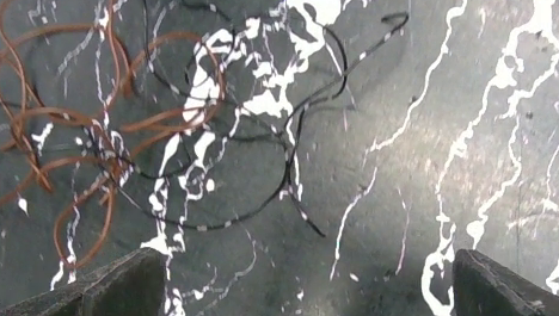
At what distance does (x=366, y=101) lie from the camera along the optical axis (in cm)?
23.7

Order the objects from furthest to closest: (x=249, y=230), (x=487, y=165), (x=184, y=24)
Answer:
(x=184, y=24), (x=249, y=230), (x=487, y=165)

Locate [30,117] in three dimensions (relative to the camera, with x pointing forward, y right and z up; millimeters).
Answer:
(276, -124, 20)

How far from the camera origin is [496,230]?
0.216 meters

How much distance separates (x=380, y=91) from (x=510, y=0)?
0.231 feet

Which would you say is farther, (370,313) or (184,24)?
(184,24)

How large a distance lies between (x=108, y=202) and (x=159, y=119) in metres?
0.047

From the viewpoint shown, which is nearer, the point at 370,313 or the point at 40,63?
the point at 370,313

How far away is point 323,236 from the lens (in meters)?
0.233

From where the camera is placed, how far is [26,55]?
28.1cm

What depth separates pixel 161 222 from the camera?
25.2cm

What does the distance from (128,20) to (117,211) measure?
0.095 meters

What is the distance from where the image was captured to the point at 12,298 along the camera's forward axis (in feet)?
0.870

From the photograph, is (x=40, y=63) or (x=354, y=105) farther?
(x=40, y=63)

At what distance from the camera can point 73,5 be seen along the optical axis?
10.96 inches

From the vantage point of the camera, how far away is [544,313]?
8.6 cm

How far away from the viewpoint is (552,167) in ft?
0.701

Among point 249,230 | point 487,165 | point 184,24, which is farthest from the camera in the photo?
point 184,24

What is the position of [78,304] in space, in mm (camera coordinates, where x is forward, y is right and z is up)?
(102, -39, -28)

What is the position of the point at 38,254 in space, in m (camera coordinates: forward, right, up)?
(0.265, -0.118, -0.048)

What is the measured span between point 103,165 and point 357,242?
0.426 ft

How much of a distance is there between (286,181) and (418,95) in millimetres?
72

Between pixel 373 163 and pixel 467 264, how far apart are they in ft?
0.357
